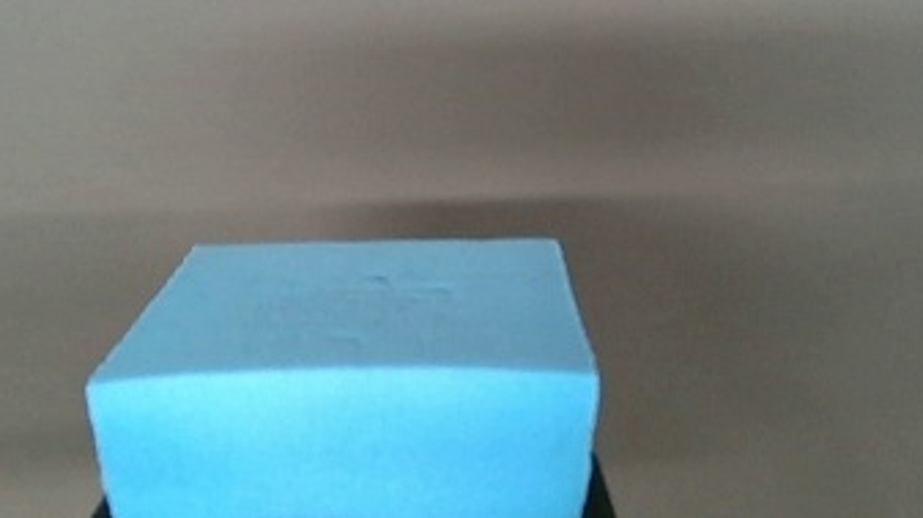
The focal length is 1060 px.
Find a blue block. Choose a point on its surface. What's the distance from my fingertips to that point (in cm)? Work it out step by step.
Where the fingertips would meet: at (372, 502), depth: about 16.4 cm
Blue block: at (346, 428), depth: about 12.7 cm
Ahead = object depth - fingertip depth = 12.7 - 16.4 = -3.7 cm
Right of the fingertips: about -0.1 cm
Down from the fingertips: about -2.2 cm
Distance = sqrt(ahead^2 + right^2 + down^2) = sqrt((-3.7)^2 + (-0.1)^2 + (-2.2)^2) = 4.3 cm
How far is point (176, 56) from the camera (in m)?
0.251
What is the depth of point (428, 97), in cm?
25.5
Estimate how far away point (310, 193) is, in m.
0.259
